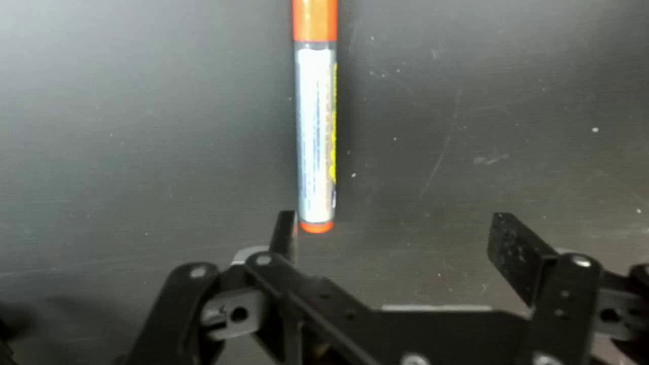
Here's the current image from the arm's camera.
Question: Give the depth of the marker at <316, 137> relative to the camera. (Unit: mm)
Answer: 169

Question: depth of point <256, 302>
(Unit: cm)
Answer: 11.4

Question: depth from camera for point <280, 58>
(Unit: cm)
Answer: 16.8

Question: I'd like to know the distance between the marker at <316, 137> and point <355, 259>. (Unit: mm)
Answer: 85

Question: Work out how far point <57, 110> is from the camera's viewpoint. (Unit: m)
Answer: 0.179

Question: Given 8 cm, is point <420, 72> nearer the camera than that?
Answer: No.

